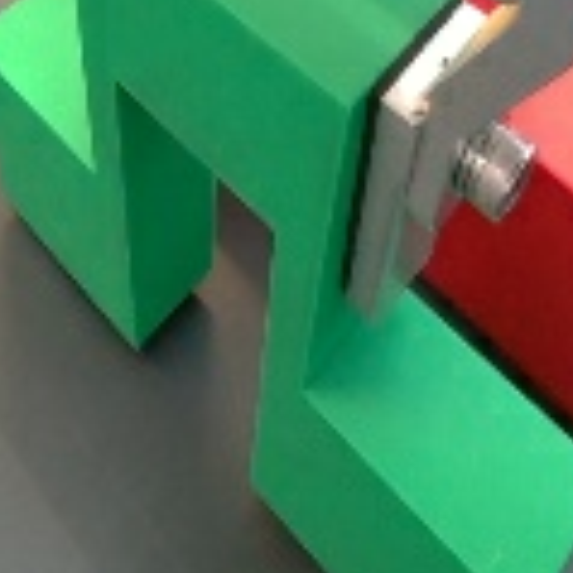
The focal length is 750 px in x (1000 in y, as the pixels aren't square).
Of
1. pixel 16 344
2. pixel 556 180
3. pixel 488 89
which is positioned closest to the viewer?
pixel 488 89

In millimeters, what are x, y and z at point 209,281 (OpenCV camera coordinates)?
(-23, -1, 219)

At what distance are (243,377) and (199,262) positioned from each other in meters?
0.027

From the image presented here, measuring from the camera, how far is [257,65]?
0.114 meters

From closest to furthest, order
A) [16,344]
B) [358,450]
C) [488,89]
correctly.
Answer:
[488,89] < [358,450] < [16,344]

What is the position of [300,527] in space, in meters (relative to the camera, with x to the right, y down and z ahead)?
(0.003, 0.042, 0.177)

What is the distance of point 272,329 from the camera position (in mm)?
146

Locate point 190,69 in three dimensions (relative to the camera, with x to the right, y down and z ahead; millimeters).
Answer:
(-17, -28, 127)

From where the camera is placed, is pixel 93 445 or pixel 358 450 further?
pixel 93 445

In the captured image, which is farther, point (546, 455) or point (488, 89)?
point (546, 455)

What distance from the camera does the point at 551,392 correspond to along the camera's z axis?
0.210 metres

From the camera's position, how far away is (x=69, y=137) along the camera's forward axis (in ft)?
0.574

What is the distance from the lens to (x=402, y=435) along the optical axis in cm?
14.7

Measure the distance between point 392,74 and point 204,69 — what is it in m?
0.031

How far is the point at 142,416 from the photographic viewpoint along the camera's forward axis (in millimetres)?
197

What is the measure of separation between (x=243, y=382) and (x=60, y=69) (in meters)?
0.078

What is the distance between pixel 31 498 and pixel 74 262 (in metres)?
0.049

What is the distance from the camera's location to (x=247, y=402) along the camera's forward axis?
20.4 cm

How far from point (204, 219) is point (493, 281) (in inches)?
3.07

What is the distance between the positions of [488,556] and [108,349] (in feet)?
0.365

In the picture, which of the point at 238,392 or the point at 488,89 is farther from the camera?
the point at 238,392

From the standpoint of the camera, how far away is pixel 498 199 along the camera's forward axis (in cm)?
11.2

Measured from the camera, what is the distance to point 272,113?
0.384 feet
